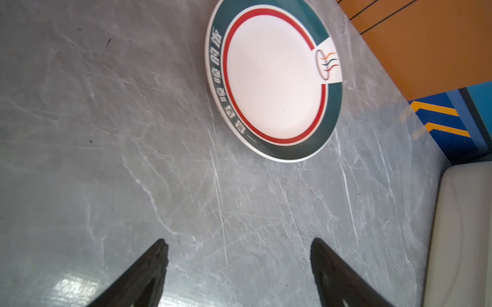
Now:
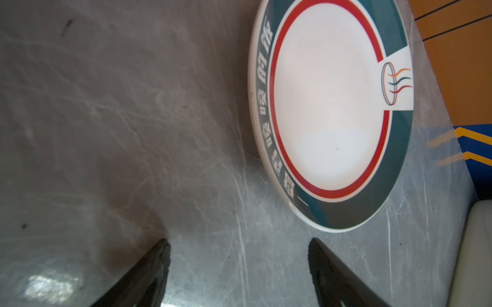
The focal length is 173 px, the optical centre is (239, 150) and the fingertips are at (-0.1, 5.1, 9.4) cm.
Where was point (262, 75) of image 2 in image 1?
[215, 60]
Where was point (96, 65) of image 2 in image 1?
[123, 61]
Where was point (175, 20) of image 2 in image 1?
[163, 34]
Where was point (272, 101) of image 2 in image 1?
[227, 77]
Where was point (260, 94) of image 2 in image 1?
[215, 70]
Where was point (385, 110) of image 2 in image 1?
[322, 83]
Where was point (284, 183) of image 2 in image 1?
[236, 125]
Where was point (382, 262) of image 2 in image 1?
[341, 205]
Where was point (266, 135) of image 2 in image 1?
[220, 95]
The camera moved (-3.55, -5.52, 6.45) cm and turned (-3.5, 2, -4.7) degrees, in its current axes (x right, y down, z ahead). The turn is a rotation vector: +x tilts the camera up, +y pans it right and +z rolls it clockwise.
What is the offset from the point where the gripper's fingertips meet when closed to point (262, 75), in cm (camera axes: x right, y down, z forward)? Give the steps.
Same point in image 1: (215, 60)
Lens distortion: small
With the camera's turn undone = (215, 60) rotated by (3.5, -2, 4.7) degrees = (216, 44)
Parallax in x = 216 − 262 = -46 px
Pixels from centre = 216 − 239 = -23 px
Depth = (focal length × move right − pixels from centre × move ahead) ÷ parallax = (173 × (-3.55) − (-23) × 6.45) ÷ (-46) = (-614.15 − (-148.35)) ÷ (-46) = -465.8 ÷ (-46) = 10.1 cm
Right of the camera ≈ 1.3 cm
Down from the camera ≈ -4.1 cm
Offset = (right, down, depth) − fingertips = (1.3, -4.1, 10.1) − (-0.1, 5.1, 9.4) = (1.4, -9.2, 0.7) cm
Is that point where the fingertips would close? no
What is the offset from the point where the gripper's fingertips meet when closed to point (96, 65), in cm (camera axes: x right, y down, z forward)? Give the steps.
Same point in image 1: (123, 61)
Lens distortion: small, but non-square pixels can throw off triangulation
Estimated depth ≈ 8.1 cm
Right of the camera ≈ -6.7 cm
Down from the camera ≈ -3.8 cm
Offset = (right, down, depth) − fingertips = (-6.7, -3.8, 8.1) − (-0.1, 5.1, 9.4) = (-6.6, -8.9, -1.3) cm
Is that point where the fingertips would close? no
